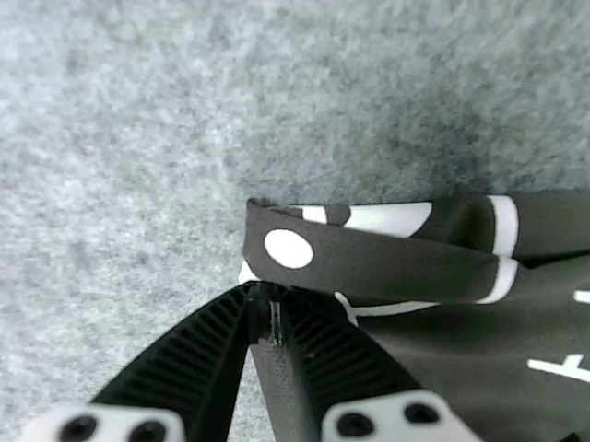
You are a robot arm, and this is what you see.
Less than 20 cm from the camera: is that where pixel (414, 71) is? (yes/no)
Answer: yes
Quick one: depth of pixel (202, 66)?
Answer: about 8.6 cm
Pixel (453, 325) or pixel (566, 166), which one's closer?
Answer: pixel (566, 166)
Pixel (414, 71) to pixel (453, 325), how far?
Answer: about 7.8 cm
